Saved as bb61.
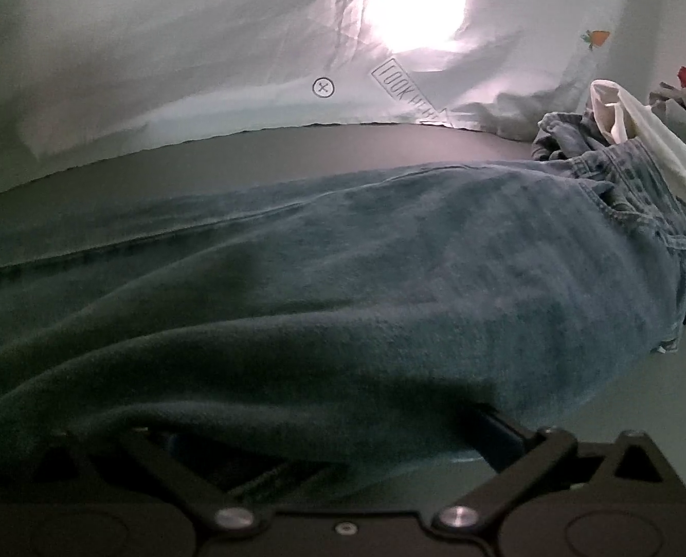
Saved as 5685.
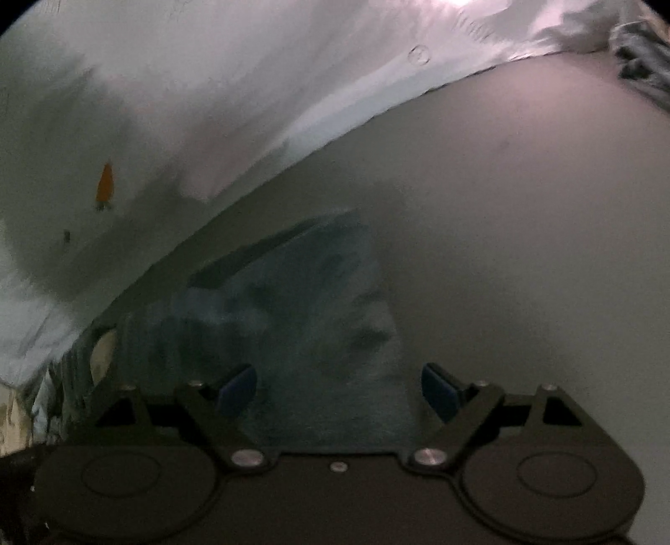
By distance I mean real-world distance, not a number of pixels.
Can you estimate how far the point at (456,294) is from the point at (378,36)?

28.5 centimetres.

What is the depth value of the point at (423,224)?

21.4 centimetres.

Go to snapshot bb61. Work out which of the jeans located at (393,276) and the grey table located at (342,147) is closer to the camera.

The jeans.

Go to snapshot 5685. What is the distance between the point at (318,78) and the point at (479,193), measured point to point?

21.1 centimetres.

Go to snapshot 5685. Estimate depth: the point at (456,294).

17.5 centimetres.

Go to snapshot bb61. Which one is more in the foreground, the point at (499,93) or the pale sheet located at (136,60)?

The pale sheet located at (136,60).

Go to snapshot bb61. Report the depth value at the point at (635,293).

16.5 centimetres.

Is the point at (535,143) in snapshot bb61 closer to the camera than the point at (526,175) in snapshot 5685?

No.

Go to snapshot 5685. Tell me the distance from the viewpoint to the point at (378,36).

25.0 centimetres.

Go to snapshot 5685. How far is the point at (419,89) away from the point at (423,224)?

21.7 centimetres.

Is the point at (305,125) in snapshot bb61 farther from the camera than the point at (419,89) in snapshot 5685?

Yes.

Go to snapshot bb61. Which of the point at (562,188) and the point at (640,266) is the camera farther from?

The point at (562,188).

